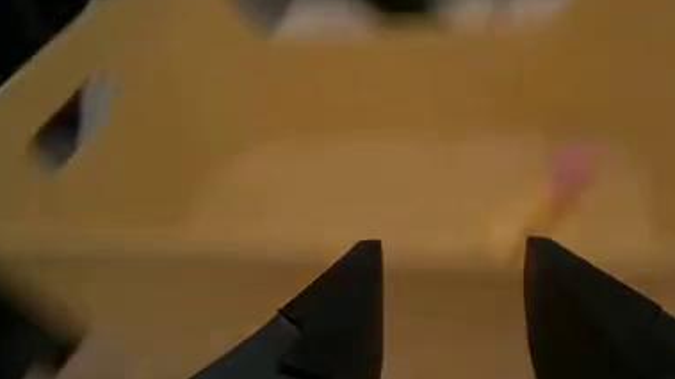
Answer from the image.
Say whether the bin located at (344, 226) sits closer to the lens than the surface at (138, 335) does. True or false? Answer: False.
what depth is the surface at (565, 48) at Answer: Around 26.5 cm.
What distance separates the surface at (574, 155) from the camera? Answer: It's 28.8 cm away.
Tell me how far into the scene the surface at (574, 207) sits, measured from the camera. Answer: Roughly 27.0 cm from the viewpoint.
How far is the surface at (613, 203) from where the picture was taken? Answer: 26.6 cm.
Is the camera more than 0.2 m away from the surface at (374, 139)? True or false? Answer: True.
